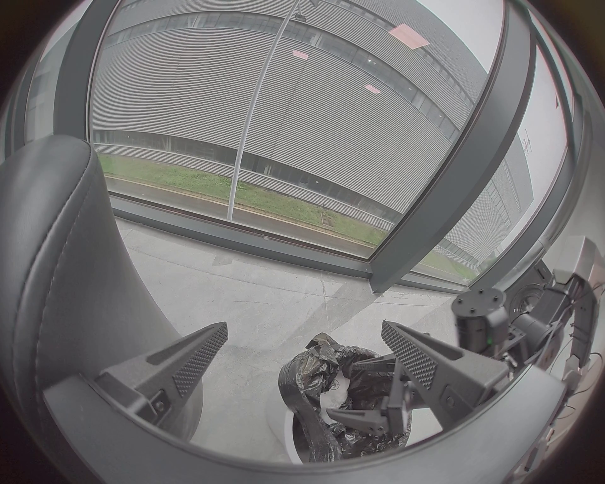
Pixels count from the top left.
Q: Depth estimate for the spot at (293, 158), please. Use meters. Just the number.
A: 0.478
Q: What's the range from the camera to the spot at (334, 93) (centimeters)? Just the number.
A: 34.9
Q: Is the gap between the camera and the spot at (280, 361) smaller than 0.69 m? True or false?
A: true
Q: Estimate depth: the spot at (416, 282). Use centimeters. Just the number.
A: 84.8
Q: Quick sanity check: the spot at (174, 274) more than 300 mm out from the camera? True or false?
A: true
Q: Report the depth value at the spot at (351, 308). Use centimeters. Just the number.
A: 60.0
